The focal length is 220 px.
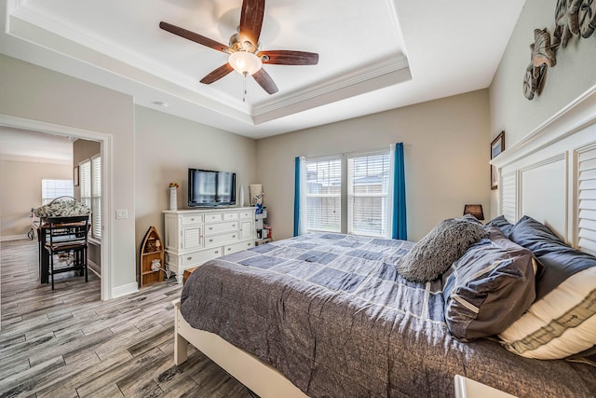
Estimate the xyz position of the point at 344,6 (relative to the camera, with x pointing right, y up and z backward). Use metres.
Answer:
(0.38, 1.60, -1.86)

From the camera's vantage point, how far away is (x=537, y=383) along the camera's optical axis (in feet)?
2.19

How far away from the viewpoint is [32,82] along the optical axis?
226 centimetres

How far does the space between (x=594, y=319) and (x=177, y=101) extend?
387cm

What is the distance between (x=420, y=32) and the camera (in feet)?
6.06

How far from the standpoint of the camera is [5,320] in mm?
2256

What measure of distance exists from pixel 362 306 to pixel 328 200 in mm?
3147

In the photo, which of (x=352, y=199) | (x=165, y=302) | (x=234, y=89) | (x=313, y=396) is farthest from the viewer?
(x=352, y=199)

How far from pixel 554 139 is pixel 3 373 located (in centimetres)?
374

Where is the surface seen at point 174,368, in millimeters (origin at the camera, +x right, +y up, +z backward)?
(-913, -1255, -1660)

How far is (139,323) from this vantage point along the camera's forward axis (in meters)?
2.24

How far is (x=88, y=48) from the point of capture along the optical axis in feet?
7.37

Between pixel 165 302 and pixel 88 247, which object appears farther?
pixel 88 247

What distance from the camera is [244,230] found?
4305 mm

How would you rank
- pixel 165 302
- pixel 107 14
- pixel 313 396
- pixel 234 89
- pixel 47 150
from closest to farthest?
pixel 313 396 → pixel 107 14 → pixel 165 302 → pixel 234 89 → pixel 47 150

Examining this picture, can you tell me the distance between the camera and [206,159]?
4102mm

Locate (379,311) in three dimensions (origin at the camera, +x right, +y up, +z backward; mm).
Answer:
(375, -519, -1033)

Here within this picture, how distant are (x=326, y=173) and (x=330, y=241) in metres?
1.85

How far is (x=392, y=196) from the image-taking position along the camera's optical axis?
131 inches

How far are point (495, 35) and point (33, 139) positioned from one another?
320 inches

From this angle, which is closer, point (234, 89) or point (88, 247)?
point (234, 89)

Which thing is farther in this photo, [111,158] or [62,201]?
[62,201]

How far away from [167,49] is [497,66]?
3470mm
